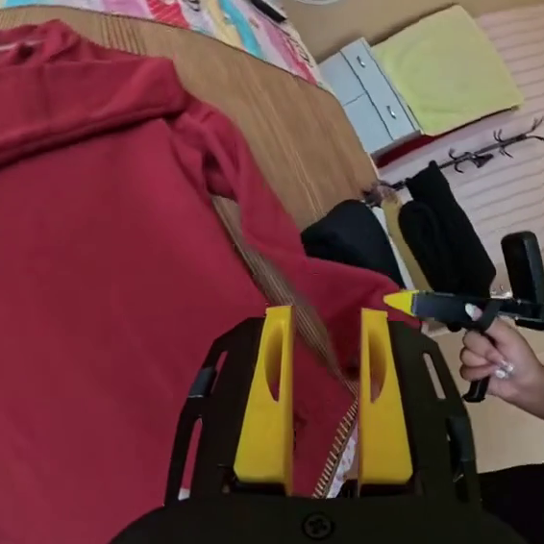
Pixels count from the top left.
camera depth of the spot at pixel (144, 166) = 24.2 cm
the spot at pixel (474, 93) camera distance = 125.7 cm
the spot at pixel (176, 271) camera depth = 22.8 cm
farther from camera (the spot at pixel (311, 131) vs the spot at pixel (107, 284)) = The spot at pixel (311, 131)
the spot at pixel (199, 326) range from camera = 22.3 cm
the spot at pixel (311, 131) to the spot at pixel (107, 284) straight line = 61.8 cm
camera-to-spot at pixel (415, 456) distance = 5.2 cm
